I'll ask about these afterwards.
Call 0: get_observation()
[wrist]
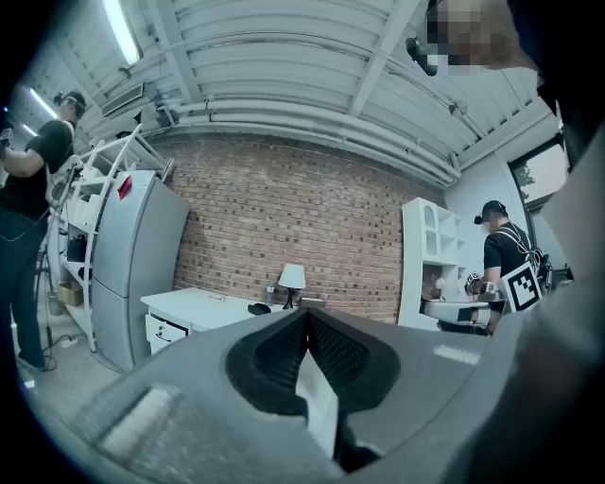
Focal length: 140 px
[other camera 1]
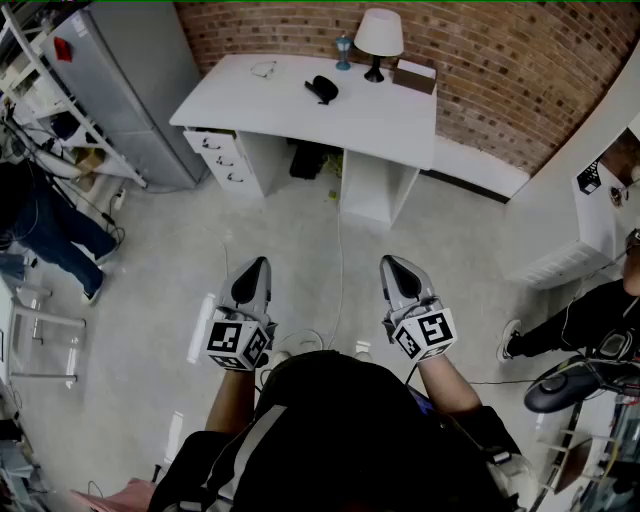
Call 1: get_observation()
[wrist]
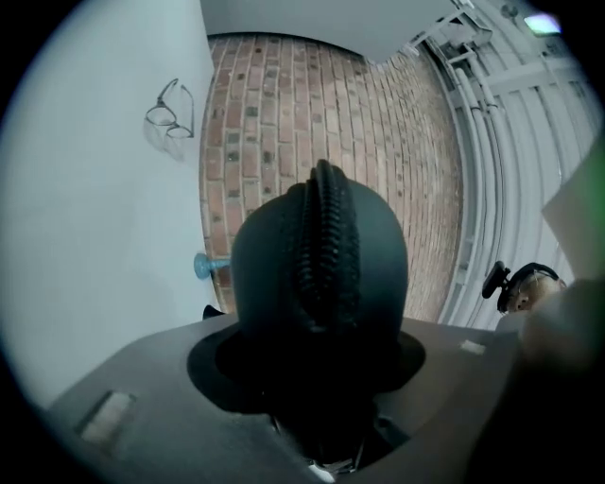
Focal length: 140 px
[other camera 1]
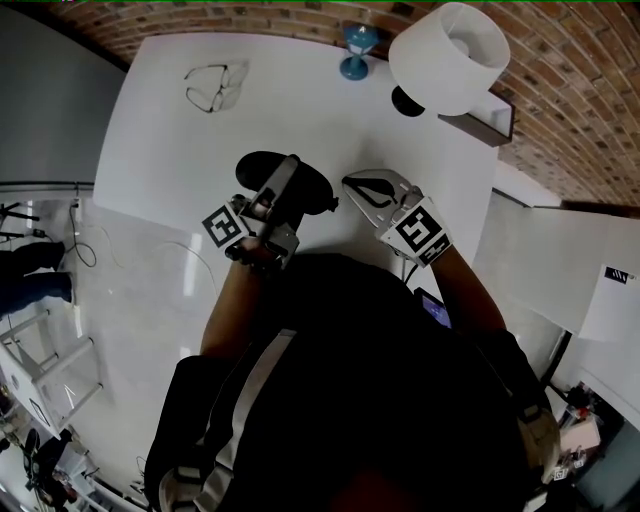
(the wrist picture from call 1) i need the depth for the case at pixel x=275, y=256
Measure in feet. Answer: 0.2 feet
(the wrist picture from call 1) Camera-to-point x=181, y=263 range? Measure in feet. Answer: 0.9 feet
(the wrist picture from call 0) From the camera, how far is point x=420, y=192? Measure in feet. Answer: 5.4 feet
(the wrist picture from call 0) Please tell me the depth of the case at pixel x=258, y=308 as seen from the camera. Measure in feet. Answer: 2.6 feet
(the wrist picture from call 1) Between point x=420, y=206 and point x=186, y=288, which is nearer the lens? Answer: Point x=186, y=288
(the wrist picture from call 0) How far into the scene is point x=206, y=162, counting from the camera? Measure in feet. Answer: 4.3 feet
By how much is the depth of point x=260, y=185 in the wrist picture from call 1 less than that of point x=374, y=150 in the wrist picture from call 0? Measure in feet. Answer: 3.3 feet
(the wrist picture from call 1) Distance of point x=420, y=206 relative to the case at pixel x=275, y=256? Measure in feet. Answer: 2.9 feet
